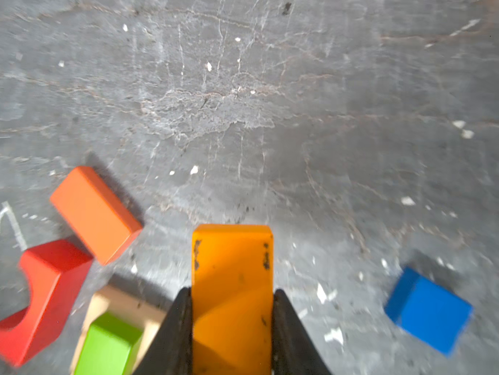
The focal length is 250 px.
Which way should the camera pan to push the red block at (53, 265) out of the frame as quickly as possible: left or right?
Right.

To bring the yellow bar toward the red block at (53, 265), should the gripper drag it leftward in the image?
Yes.

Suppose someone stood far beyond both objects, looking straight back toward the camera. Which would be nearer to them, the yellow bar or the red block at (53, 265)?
The red block.

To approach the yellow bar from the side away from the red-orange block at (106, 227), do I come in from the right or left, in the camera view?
Right.

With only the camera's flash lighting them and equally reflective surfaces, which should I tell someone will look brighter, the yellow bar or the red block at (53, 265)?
The yellow bar.

